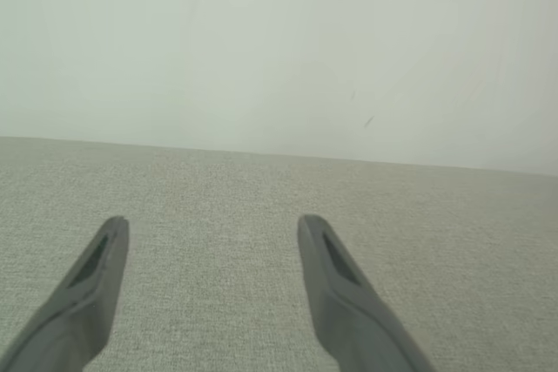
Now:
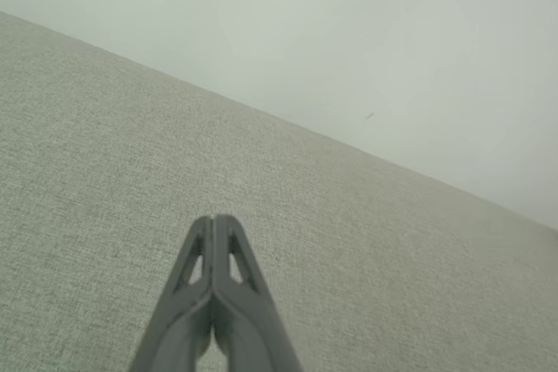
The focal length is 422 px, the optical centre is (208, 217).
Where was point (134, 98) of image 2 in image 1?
[130, 184]
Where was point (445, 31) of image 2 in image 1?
[412, 23]
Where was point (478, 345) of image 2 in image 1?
[524, 337]
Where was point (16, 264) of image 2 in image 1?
out of view
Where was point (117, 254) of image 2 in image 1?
[139, 346]
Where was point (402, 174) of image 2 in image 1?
[409, 174]
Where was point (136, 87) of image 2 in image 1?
[130, 172]
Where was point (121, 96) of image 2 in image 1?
[118, 186]
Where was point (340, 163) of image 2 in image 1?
[342, 184]
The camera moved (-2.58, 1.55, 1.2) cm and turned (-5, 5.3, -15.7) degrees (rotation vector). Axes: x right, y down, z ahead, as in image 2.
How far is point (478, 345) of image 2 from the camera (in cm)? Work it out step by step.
Match in image 1: (524, 337)
Lens distortion: too large to triangulate
Depth ~ 26.0 cm
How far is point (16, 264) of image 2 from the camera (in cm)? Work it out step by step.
Match in image 1: out of view, so can't triangulate
Depth ~ 18.7 cm
